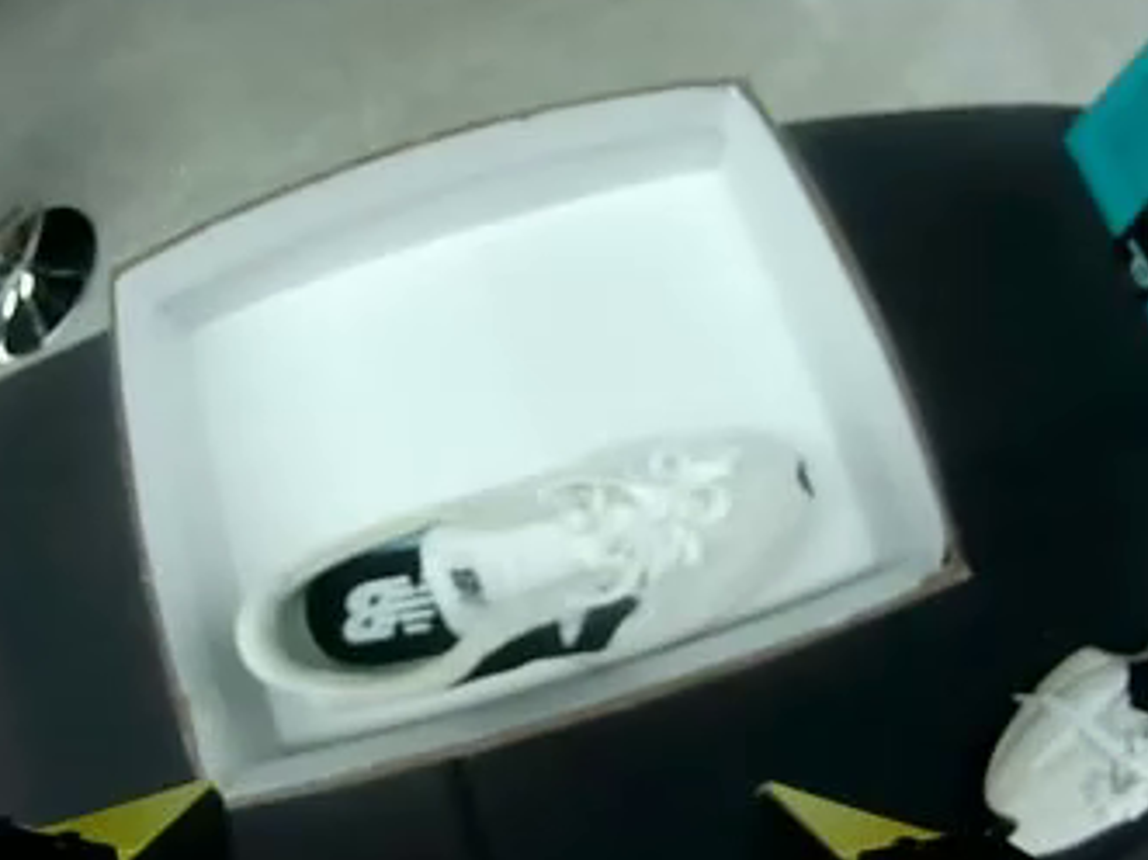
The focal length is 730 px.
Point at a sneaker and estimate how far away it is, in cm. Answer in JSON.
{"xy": [622, 553], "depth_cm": 32.0}
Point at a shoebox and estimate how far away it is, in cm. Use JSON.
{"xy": [490, 303], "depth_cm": 43.0}
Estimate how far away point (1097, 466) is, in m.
0.386
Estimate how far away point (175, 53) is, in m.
1.431
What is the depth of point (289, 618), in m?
0.333
